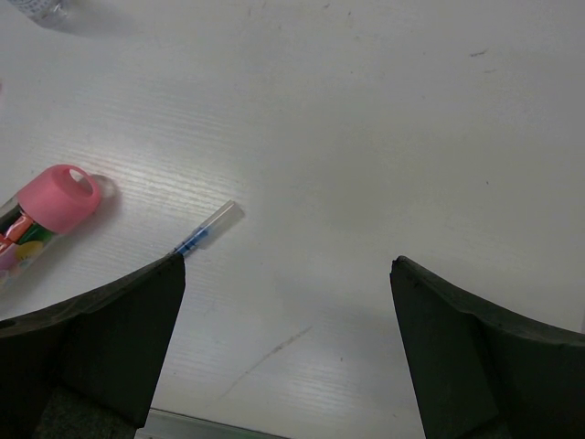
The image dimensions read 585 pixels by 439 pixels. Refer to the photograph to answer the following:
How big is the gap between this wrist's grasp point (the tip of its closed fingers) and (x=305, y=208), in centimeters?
13.7

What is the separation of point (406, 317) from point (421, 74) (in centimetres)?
23.0

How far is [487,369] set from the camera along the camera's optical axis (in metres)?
0.07

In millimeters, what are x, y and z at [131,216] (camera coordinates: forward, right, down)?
(282, -134, 0)

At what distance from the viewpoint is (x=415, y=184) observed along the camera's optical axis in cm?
28.4

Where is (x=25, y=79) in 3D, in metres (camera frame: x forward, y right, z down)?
(0.288, -0.224, -0.112)

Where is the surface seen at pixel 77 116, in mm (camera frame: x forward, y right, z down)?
(286, -180, -81)

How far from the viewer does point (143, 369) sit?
112 mm

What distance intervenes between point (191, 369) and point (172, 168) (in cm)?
15.7

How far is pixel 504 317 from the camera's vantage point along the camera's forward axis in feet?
0.28

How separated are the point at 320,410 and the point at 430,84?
271 mm

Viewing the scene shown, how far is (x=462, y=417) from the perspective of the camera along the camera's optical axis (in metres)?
0.08

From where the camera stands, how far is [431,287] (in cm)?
10.5

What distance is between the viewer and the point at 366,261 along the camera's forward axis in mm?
281

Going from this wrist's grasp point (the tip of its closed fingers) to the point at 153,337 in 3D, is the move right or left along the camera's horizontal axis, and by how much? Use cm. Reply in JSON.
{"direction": "left", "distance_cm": 4.3}

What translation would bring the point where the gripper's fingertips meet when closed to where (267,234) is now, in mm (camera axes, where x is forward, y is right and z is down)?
(133, -20, -5)

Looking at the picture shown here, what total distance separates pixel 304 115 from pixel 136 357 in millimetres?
224

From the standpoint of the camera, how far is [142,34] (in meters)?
0.29

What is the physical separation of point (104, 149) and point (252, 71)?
134 millimetres

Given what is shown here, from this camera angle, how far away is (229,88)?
11.34 inches

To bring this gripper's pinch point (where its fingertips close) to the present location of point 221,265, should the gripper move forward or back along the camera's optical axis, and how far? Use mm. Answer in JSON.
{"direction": "forward", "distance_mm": 131}
